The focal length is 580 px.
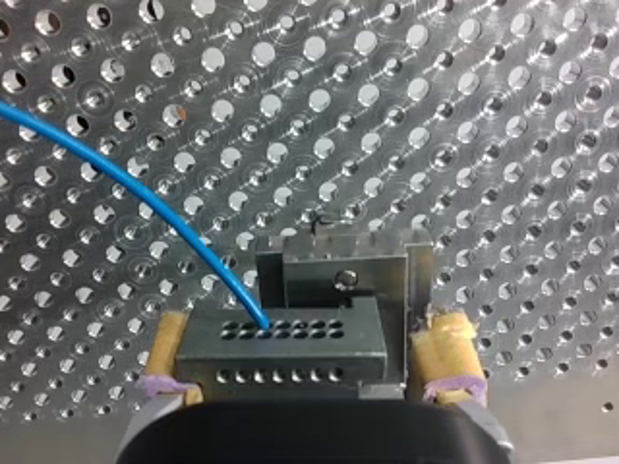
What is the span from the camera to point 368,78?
9.13 inches

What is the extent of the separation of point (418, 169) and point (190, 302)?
0.401 ft

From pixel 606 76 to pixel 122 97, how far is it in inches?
7.54

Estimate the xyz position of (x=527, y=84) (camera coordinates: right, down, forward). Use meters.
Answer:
(0.086, -0.059, 0.234)

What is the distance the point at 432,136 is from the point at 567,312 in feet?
0.372

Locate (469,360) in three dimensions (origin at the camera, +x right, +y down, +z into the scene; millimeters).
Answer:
(31, 25, 114)

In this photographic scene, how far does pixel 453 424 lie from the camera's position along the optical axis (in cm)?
7.8

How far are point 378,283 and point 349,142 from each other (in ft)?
0.417

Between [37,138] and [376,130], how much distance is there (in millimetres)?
139

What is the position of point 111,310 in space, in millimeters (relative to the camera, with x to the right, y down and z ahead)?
(-95, 38, 279)

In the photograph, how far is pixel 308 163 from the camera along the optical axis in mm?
246

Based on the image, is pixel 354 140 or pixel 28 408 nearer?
pixel 354 140

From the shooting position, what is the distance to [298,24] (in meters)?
0.223

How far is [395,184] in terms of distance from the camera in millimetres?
251

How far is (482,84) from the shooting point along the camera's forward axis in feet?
0.766

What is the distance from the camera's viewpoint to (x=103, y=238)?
261 mm

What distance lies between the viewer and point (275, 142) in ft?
0.797

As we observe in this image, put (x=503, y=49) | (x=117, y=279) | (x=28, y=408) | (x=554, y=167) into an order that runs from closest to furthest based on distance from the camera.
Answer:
(x=503, y=49) → (x=554, y=167) → (x=117, y=279) → (x=28, y=408)

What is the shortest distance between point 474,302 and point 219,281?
121 mm

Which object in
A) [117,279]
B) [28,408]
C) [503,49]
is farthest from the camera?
[28,408]

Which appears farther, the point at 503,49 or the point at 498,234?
the point at 498,234

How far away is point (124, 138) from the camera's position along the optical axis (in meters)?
0.242

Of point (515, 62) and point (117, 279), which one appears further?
point (117, 279)
